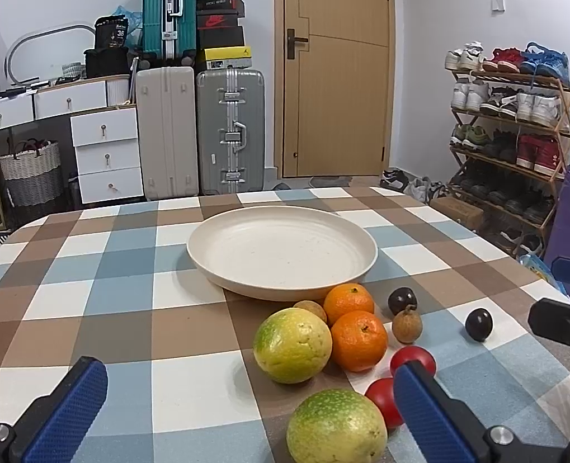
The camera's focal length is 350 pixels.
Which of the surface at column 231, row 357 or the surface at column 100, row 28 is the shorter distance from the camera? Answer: The surface at column 231, row 357.
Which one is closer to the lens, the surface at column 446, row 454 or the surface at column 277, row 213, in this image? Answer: The surface at column 446, row 454.
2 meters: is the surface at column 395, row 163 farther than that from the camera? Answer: Yep.
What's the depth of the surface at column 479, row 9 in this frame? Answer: 1.68 meters.
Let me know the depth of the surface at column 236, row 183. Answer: 1.99 meters.
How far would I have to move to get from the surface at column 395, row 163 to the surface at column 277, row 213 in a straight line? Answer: 2.72 meters.
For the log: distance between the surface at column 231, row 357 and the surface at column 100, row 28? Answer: 2.09 meters.
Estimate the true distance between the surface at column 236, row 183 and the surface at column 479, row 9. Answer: 2.06 meters.
